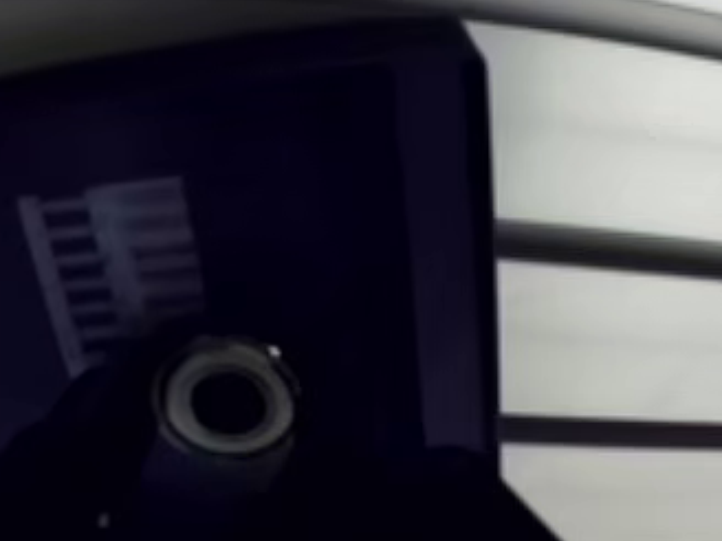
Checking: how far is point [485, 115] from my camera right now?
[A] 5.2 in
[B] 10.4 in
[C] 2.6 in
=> A
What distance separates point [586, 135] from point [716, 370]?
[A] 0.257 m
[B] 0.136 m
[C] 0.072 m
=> C
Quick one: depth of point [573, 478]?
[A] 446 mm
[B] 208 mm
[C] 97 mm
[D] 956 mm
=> B
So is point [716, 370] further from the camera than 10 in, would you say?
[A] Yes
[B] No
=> B
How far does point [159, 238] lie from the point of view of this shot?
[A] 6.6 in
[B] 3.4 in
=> A
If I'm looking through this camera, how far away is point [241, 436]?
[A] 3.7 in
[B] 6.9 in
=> B
